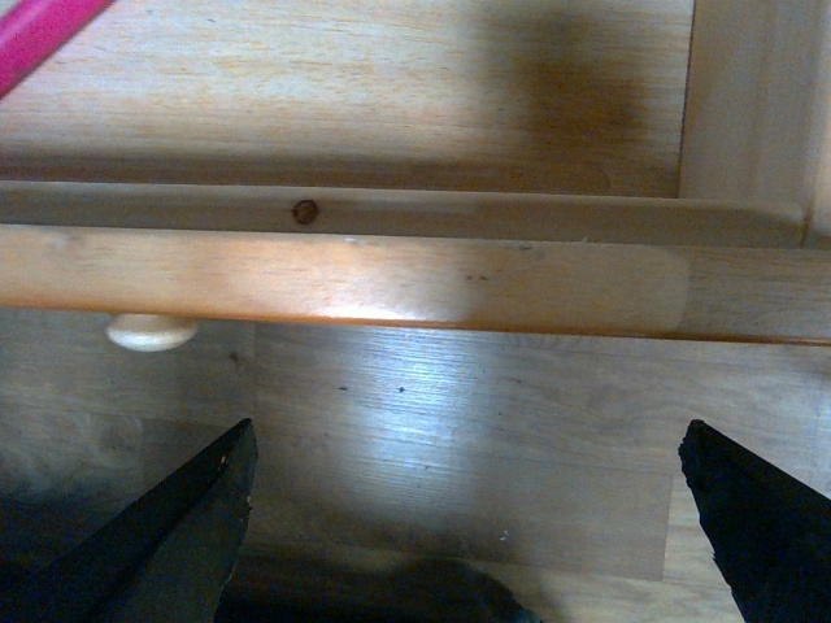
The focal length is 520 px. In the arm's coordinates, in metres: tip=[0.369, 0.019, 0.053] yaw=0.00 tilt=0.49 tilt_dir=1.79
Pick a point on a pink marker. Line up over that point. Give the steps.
Pink marker: pixel (39, 31)
Spot straight below the gripper: (468, 324)
Offset right in the picture ≈ -0.150 m
Offset up in the picture ≈ 0.116 m
Picture right, in the arm's axes = (cos(yaw), sin(yaw)) = (cos(0.00), sin(0.00)) = (1.000, 0.000)
Picture up, in the arm's axes = (-sin(yaw), cos(yaw)) = (0.000, 1.000)
Move = offset right × picture right + offset up × picture up = -0.150 × (1.000, 0.000) + 0.116 × (0.000, 1.000) = (-0.150, 0.116) m
New position = tip + move = (0.369, 0.019) + (-0.150, 0.116) = (0.219, 0.135) m
Distance to move = √((-0.150)² + 0.116²) = 0.190 m
Already lined up (within 0.02 m)? 0.190 ≥ 0.02, so no
